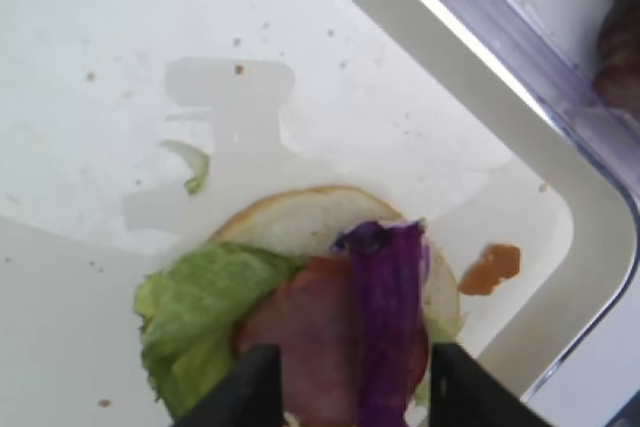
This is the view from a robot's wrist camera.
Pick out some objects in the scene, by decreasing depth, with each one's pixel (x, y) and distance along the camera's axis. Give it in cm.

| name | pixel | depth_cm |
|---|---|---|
| brown sauce blob | [497, 263] | 20.8 |
| round bread slice | [305, 222] | 18.0 |
| green lettuce leaf | [190, 309] | 15.6 |

